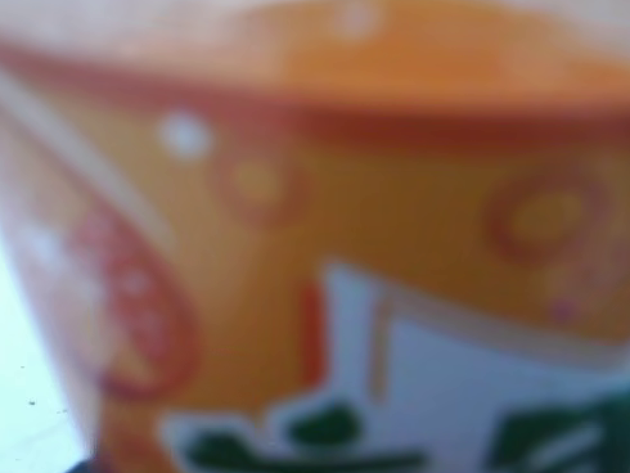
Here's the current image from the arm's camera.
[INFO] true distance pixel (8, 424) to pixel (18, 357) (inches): 1
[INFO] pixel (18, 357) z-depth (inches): 8
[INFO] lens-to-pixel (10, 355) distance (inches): 8
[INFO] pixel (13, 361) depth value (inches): 8
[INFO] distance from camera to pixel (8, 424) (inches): 8
